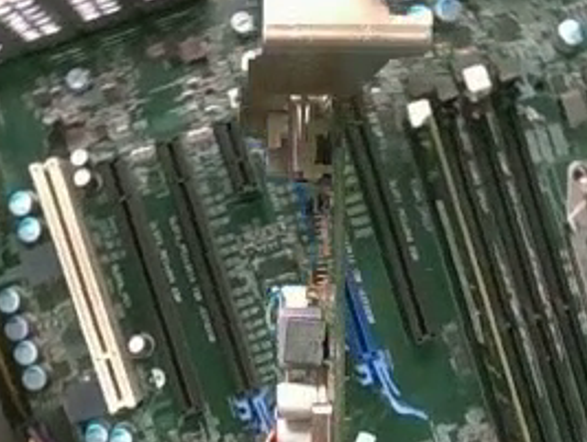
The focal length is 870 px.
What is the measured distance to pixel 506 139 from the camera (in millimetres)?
293

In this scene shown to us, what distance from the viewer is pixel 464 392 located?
0.963 feet

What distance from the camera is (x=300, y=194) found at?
0.29m

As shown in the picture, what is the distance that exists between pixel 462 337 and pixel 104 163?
133 mm

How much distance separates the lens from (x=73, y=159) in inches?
11.12

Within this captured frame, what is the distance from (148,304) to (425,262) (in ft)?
0.31

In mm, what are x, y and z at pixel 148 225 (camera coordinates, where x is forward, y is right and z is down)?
(292, -49, 2)

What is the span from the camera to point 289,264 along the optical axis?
29.3 centimetres

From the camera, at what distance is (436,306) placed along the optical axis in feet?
0.96

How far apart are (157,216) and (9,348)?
0.07 m

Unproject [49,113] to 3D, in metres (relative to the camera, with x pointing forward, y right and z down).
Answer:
(0.292, -0.083, -0.036)

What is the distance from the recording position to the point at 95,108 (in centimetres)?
29.4

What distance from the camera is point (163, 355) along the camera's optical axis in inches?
11.30

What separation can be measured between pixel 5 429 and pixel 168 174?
101 mm

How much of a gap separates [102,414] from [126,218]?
6.6cm

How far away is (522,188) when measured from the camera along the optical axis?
0.29 meters

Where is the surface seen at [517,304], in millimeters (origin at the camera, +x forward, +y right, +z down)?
(294, 75, 29)

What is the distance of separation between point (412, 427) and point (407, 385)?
0.047ft
